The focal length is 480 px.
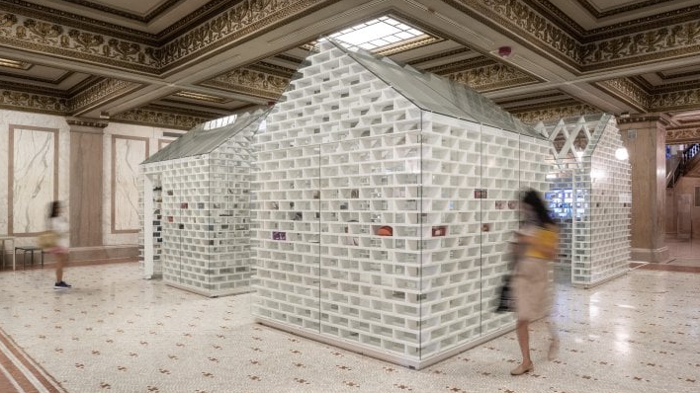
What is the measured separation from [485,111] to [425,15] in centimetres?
134

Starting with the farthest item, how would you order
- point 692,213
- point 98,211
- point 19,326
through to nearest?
point 692,213, point 98,211, point 19,326

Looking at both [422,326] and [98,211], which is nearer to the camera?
[422,326]

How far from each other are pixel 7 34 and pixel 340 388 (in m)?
6.56

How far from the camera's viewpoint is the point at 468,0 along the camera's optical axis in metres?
5.43

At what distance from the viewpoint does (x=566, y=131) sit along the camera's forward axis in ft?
27.4

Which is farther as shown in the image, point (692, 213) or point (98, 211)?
point (692, 213)

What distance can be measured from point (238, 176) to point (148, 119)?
684 centimetres

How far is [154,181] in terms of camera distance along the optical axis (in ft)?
29.4

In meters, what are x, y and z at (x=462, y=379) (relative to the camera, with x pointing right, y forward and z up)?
(0.91, 3.85, -1.48)

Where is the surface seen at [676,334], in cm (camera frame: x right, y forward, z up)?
(354, 515, -149)

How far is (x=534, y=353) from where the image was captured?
452 centimetres

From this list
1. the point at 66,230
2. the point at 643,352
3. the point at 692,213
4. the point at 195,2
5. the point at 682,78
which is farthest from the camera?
the point at 692,213

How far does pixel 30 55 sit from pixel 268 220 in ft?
14.9

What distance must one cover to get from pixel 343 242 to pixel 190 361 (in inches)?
70.0

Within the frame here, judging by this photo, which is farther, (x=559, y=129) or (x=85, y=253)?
(x=85, y=253)

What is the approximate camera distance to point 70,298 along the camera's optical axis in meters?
7.11

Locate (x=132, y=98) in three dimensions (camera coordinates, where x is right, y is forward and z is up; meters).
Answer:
(-4.52, 9.89, 2.05)

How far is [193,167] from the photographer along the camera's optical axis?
761cm

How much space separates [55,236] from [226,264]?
303 centimetres

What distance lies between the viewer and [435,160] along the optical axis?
13.7 ft

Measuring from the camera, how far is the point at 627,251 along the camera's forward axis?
31.3 feet

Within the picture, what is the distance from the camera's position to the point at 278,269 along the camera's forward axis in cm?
537
